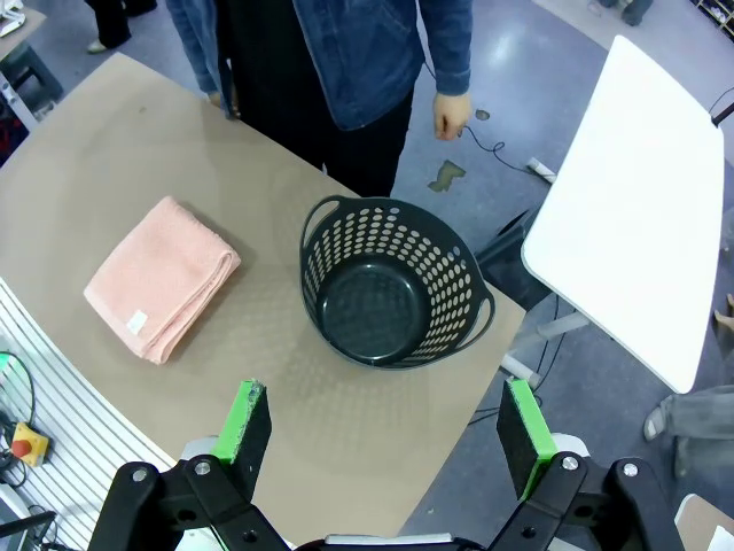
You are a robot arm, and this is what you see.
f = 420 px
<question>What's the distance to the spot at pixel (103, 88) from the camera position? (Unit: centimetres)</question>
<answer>80.1 centimetres</answer>
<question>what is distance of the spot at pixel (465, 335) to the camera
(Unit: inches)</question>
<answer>23.3 inches</answer>
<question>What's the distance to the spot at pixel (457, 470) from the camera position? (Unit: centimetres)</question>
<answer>156.2 centimetres</answer>
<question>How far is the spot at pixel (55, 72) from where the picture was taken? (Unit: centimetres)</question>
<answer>178.9 centimetres</answer>
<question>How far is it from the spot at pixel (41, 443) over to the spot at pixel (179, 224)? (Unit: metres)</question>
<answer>0.592 metres</answer>
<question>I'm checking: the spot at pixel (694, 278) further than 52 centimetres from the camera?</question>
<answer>Yes</answer>
